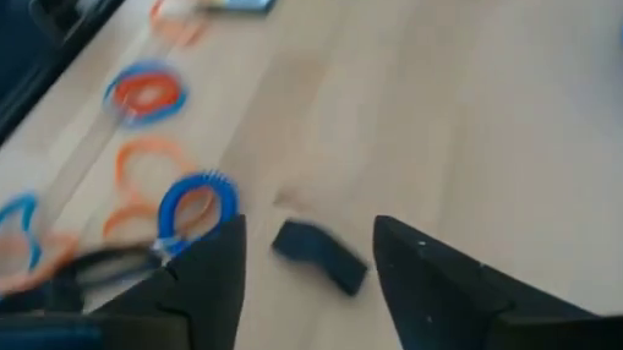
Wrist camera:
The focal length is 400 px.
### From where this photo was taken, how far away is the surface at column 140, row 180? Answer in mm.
The surface at column 140, row 180 sits about 264 mm away.

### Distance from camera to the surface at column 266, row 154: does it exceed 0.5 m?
no

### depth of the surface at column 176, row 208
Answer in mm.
It's roughly 246 mm from the lens.

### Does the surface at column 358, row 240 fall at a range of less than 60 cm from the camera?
yes

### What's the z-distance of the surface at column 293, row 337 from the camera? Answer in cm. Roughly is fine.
20 cm from the camera.

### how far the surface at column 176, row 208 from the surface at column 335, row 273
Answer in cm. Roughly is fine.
Just about 11 cm.

